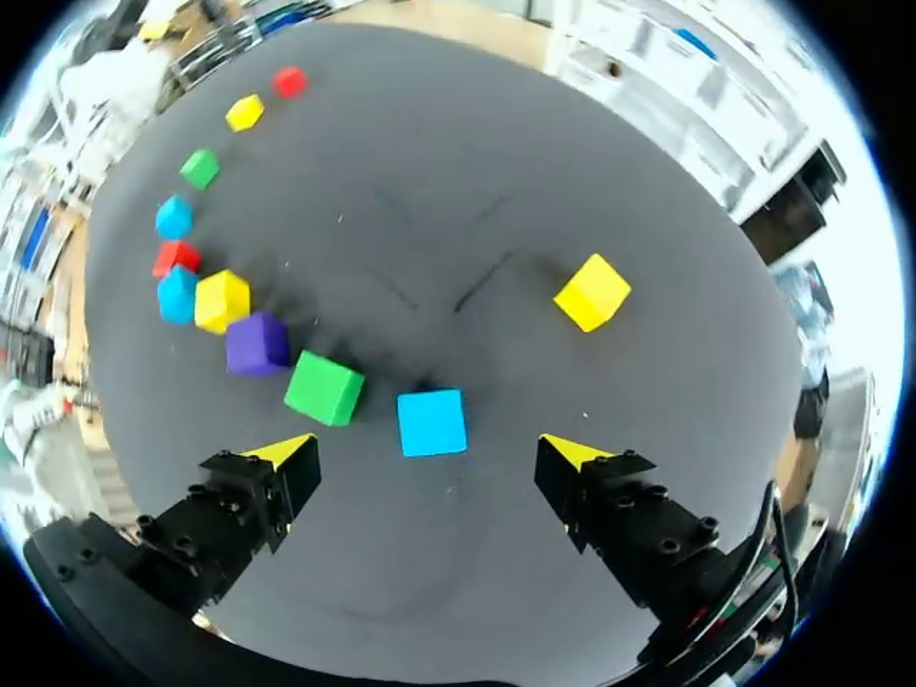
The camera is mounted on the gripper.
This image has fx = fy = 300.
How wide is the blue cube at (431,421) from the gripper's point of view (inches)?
1.2 in

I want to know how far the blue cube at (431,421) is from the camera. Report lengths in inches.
5.3 in

